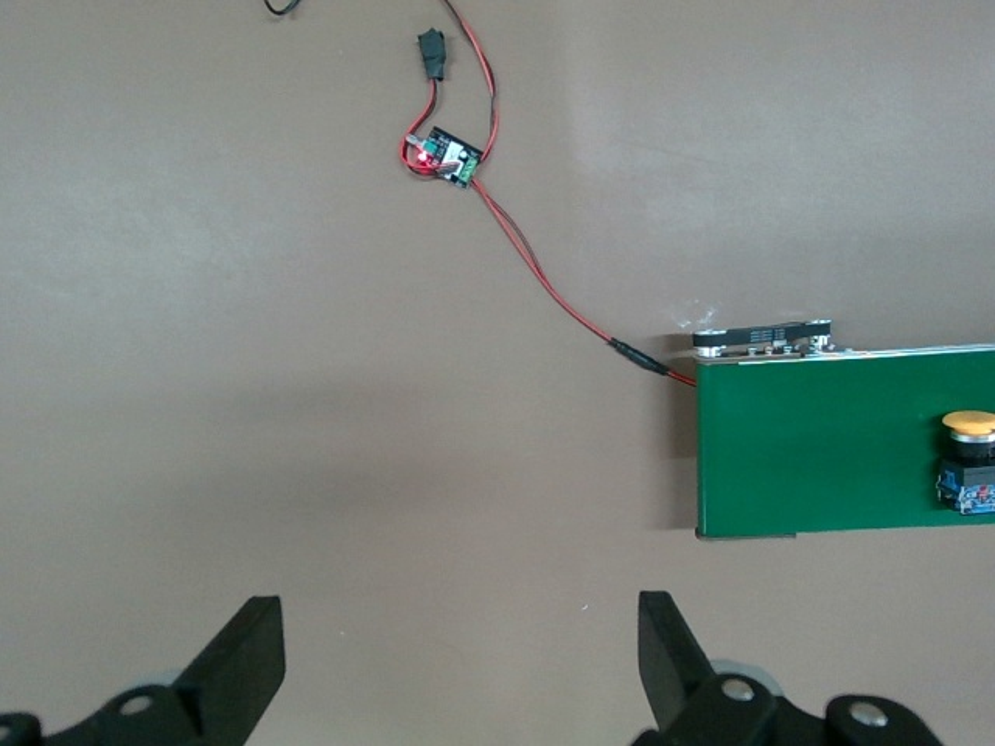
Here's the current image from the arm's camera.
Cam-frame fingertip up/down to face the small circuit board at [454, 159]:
Up.
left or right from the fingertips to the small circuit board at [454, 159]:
Left.
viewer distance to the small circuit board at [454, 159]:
52.0 centimeters.
